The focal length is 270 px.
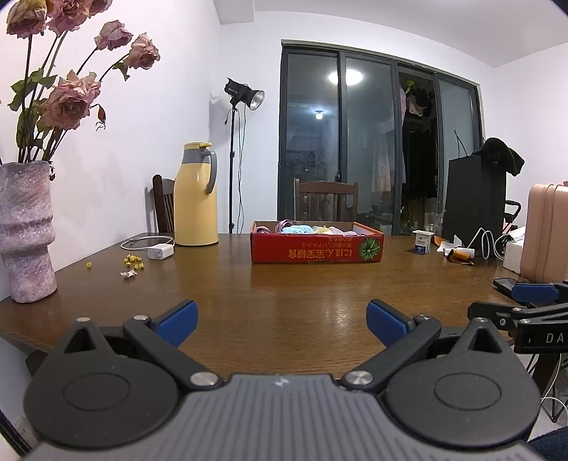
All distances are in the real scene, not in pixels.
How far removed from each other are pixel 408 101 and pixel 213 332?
3.56m

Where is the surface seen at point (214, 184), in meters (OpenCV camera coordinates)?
(-0.200, -0.154, 0.741)

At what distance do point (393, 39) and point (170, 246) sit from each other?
2877mm

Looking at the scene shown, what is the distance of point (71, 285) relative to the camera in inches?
15.69

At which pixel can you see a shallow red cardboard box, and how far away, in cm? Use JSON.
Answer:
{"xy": [316, 250], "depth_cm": 62.3}

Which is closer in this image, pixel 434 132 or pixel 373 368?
pixel 373 368

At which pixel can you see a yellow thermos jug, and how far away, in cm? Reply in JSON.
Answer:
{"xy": [195, 199], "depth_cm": 73.9}

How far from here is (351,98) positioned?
2261 mm

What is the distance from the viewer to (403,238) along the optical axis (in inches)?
37.63

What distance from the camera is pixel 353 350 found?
28.1 cm

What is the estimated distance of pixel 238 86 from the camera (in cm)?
182.5

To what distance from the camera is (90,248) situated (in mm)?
628

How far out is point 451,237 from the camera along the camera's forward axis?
2.757 feet

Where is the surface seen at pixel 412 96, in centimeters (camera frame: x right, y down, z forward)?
(166.2, -181.0, 276.7)

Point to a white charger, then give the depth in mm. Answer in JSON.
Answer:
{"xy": [160, 252], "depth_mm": 609}

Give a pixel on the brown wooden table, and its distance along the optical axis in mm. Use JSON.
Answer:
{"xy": [284, 294], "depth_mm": 443}

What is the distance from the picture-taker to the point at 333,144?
235.3 cm

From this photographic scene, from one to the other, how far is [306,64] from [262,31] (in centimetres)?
55.4

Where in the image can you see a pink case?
(547, 234)

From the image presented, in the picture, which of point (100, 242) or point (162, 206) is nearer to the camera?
point (100, 242)

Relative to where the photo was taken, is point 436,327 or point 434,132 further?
point 434,132

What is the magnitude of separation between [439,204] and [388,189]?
0.65 m
